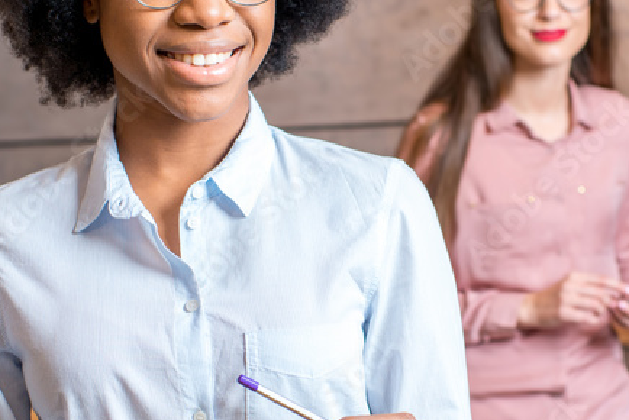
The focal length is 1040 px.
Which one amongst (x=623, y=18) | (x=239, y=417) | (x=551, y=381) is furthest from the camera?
(x=623, y=18)

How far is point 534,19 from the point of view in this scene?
208cm

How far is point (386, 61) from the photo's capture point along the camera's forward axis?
10.8 feet

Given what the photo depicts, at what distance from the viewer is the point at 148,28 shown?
110 cm

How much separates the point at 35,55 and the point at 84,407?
0.46 metres

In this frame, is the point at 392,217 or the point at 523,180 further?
the point at 523,180

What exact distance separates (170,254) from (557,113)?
1.27 metres

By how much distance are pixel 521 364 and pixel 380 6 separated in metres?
1.57

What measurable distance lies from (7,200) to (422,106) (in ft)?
4.24

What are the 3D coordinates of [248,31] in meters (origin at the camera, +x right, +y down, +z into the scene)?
(-0.07, -0.19, 1.13)

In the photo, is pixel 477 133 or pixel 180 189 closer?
pixel 180 189

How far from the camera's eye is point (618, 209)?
215 cm

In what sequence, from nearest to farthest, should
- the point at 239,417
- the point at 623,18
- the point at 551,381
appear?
the point at 239,417
the point at 551,381
the point at 623,18

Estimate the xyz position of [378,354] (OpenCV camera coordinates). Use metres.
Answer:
(0.07, 0.16, 1.16)

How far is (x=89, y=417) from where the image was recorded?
3.71ft

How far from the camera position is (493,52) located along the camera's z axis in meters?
2.18

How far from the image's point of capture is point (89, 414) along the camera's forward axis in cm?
113

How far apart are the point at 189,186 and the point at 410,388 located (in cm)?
34

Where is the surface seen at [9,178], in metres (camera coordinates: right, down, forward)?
(-0.98, -0.10, 3.43)

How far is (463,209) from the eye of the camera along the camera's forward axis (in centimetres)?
211

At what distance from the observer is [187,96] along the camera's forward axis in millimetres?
1110

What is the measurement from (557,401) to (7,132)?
2145 mm

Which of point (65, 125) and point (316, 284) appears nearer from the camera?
point (316, 284)
